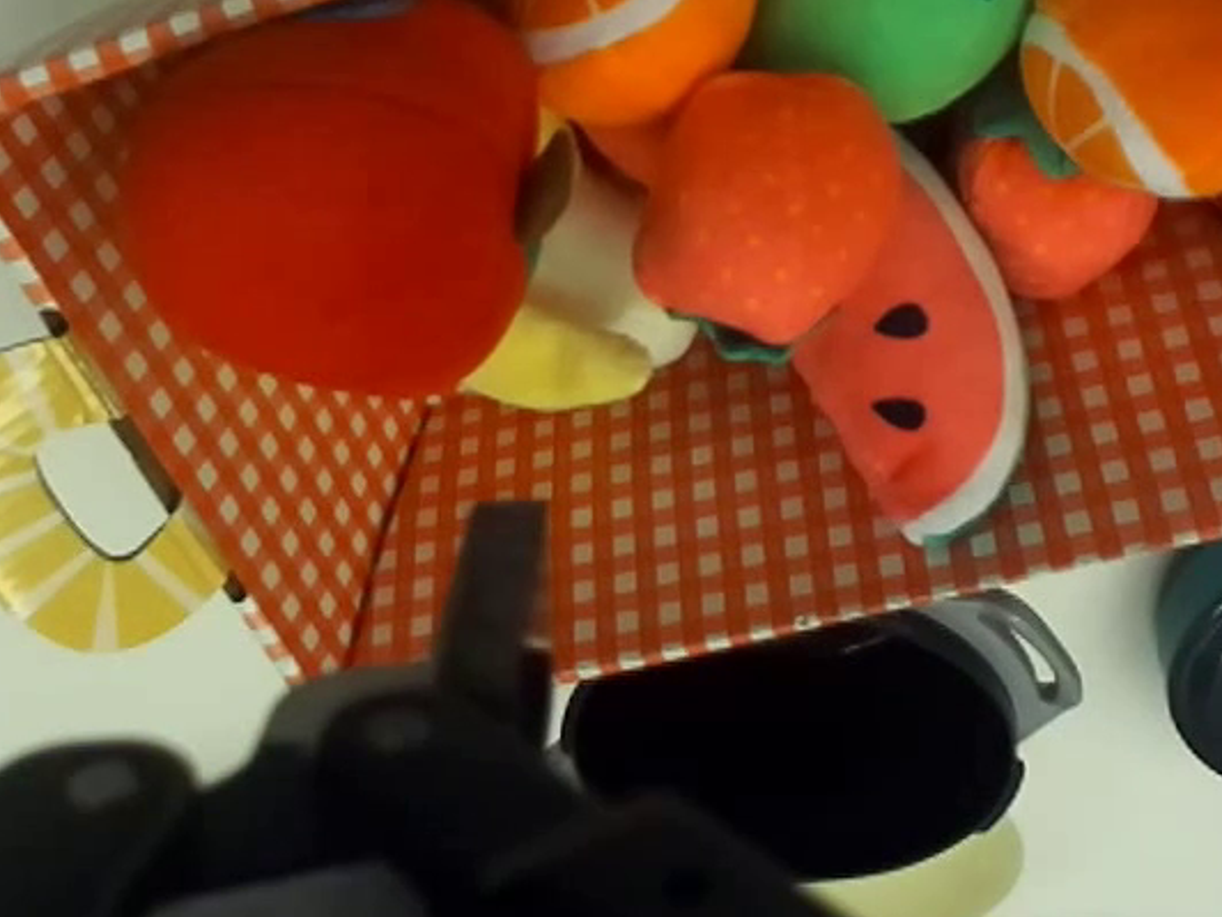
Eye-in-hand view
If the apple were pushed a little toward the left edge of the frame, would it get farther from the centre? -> yes
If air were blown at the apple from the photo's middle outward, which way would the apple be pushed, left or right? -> left
